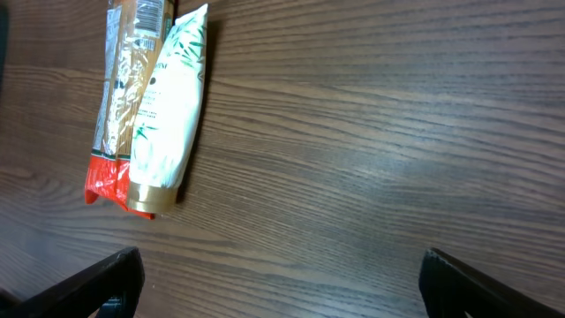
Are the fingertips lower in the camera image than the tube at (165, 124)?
Yes
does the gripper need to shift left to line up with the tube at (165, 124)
Yes
